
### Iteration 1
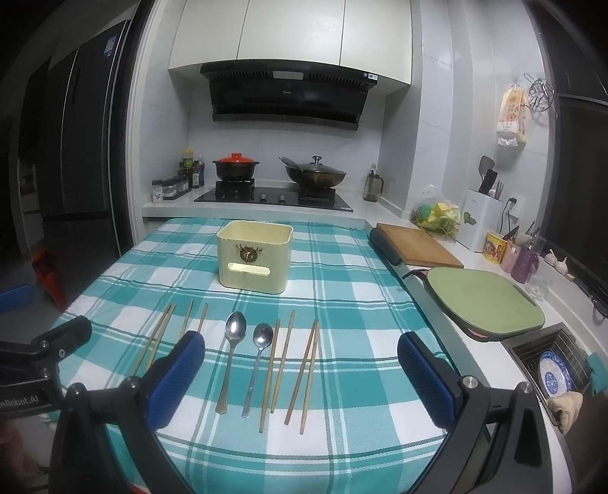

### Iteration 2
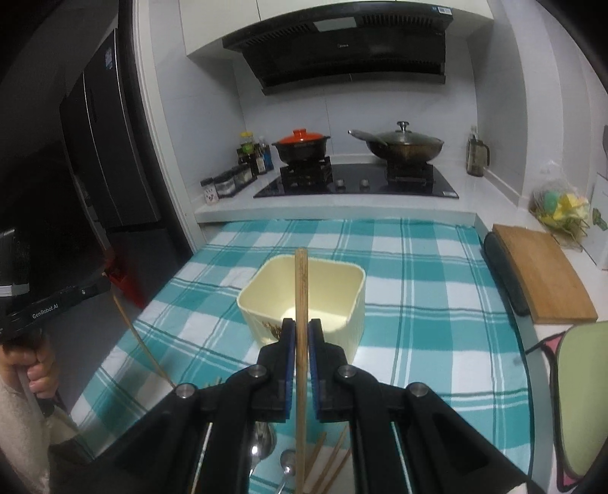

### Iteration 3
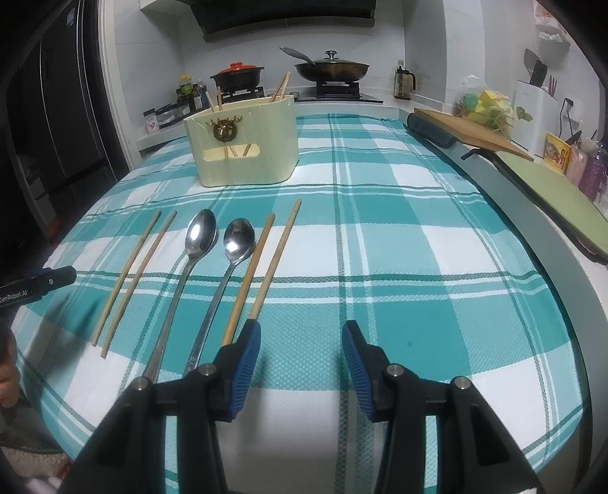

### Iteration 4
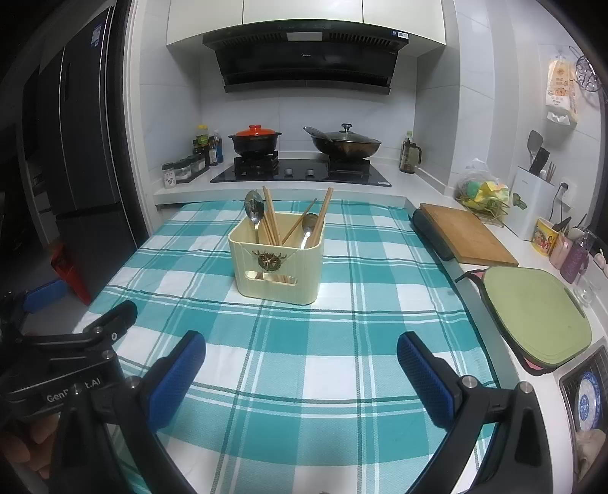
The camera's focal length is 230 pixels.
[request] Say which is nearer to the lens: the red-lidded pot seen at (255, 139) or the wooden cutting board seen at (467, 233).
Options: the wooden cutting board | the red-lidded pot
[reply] the wooden cutting board
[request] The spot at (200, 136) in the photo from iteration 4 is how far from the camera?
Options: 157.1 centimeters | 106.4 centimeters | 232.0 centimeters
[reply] 106.4 centimeters
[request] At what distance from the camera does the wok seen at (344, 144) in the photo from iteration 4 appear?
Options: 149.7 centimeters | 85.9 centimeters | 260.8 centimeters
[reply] 85.9 centimeters
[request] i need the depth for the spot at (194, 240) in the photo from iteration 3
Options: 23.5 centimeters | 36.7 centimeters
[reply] 23.5 centimeters
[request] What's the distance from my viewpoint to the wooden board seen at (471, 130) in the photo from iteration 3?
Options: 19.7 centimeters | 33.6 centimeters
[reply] 33.6 centimeters
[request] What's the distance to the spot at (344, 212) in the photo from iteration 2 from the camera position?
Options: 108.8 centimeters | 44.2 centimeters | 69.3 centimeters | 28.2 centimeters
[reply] 69.3 centimeters
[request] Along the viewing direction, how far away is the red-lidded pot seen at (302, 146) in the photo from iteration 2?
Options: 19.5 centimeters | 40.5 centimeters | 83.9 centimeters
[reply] 83.9 centimeters
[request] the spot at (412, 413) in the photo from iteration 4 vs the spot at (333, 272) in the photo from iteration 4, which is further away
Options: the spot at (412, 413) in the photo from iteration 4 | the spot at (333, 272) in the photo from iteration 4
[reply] the spot at (333, 272) in the photo from iteration 4
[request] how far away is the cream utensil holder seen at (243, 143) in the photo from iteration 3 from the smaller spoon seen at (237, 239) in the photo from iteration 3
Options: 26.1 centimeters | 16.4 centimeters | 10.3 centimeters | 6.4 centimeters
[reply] 16.4 centimeters
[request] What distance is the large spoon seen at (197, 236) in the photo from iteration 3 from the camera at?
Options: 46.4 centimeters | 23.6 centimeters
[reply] 23.6 centimeters
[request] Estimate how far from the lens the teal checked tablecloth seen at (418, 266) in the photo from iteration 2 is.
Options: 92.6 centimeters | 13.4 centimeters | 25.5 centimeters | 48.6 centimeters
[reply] 48.6 centimeters
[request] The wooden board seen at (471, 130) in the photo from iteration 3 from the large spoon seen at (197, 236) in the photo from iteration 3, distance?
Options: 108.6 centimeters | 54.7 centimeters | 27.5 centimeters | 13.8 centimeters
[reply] 54.7 centimeters
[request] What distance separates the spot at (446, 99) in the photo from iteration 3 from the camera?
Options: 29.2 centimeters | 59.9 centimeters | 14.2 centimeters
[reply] 59.9 centimeters
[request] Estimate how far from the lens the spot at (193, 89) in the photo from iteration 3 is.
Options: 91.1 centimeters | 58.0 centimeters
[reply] 91.1 centimeters
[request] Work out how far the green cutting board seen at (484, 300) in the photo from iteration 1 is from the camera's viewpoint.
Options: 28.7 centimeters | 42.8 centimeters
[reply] 42.8 centimeters
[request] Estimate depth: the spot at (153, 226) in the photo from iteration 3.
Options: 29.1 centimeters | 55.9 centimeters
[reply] 29.1 centimeters
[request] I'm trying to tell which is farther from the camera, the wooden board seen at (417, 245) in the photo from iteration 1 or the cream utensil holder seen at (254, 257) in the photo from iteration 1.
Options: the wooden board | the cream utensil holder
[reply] the wooden board
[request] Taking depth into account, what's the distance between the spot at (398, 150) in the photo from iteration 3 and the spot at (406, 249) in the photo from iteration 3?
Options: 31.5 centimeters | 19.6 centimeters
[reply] 31.5 centimeters
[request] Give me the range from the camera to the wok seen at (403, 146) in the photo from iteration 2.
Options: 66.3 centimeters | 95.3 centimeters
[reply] 66.3 centimeters
